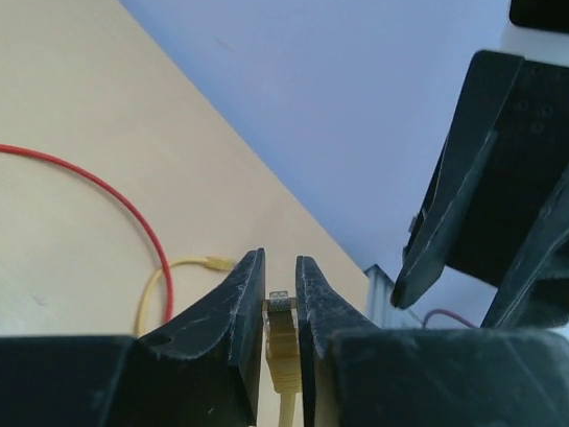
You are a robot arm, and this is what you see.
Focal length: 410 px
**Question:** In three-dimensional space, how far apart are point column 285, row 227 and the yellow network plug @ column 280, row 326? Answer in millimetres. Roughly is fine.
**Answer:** 514mm

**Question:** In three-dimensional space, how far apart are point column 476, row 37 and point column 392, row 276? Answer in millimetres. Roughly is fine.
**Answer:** 440mm

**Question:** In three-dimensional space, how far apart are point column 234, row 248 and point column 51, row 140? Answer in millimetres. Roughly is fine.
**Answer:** 231mm

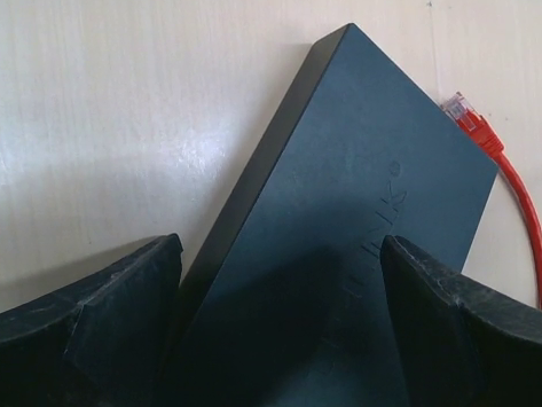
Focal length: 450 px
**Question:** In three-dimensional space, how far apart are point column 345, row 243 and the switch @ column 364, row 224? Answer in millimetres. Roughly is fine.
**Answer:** 12mm

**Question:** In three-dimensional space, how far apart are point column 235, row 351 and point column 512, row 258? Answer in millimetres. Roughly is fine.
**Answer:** 178mm

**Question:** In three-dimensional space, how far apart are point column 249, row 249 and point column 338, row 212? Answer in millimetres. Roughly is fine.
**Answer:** 37mm

